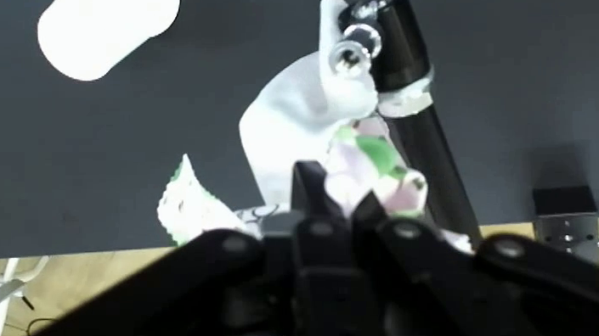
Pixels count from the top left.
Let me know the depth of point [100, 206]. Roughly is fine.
0.69 meters
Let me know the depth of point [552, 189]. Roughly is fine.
0.58 meters
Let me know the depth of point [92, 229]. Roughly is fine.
0.71 meters
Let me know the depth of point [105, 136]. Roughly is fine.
0.63 meters
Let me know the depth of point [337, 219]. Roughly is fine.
0.14 meters
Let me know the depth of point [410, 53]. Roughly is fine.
0.27 meters
